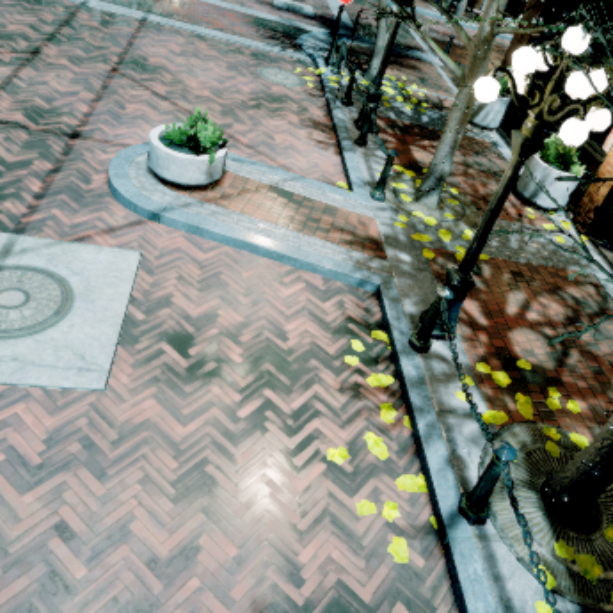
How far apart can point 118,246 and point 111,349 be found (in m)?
1.66

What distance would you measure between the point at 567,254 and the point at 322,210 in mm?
4310

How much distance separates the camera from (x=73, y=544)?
4.45 meters

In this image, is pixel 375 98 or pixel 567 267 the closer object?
pixel 567 267

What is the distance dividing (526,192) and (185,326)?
7.14 m

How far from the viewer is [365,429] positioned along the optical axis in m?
5.71

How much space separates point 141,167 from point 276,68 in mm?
6406

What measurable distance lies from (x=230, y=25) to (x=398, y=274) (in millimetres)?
10578

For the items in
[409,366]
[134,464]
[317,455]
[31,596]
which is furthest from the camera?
[409,366]

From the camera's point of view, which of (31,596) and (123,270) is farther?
(123,270)

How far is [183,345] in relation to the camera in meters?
6.02

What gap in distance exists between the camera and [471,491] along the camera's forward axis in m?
4.99

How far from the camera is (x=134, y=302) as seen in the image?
6.32 meters

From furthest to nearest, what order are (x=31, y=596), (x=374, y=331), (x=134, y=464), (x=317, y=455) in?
(x=374, y=331) → (x=317, y=455) → (x=134, y=464) → (x=31, y=596)

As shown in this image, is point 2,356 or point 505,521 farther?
point 2,356

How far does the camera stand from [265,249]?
7.35 m

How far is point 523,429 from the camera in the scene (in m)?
5.94

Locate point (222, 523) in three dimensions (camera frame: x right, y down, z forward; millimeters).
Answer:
(-605, 1638, 4754)

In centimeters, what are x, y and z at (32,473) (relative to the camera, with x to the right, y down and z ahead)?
(-201, 121, 476)

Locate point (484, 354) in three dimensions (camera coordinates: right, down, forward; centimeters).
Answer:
(217, 56, 676)

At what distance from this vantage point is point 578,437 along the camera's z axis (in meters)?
6.01

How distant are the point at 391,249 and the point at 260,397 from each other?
3268 millimetres

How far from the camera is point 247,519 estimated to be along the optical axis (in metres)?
4.81
